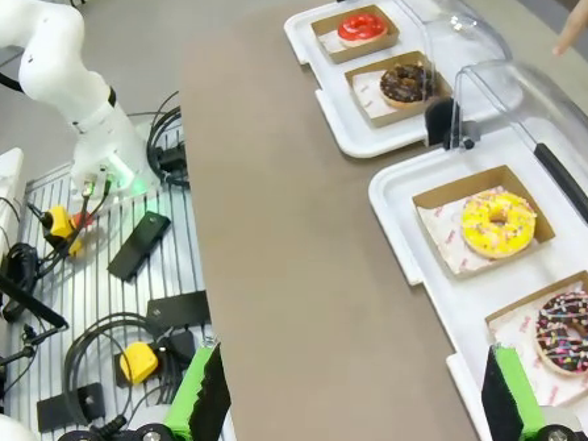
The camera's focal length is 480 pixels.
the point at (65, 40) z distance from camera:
761 millimetres.
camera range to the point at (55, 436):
711 millimetres.
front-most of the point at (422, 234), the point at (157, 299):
The point at (422, 234).
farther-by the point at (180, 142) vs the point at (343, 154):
302 millimetres.
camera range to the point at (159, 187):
996 millimetres.
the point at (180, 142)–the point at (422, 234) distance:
622 millimetres.
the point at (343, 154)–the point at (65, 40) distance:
547 millimetres.
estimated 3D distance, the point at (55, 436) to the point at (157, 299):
316 millimetres.
